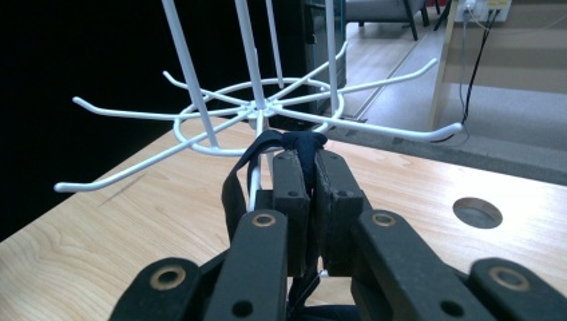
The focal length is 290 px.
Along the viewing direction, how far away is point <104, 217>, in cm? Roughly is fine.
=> Close to 42 centimeters.
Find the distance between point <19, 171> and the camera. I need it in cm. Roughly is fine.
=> 90 centimeters or so.
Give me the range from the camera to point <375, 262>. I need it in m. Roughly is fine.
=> It's roughly 0.06 meters from the lens.
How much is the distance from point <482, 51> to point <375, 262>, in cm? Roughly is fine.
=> Roughly 141 centimeters.
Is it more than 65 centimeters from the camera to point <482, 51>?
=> yes
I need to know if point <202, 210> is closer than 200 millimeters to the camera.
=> no
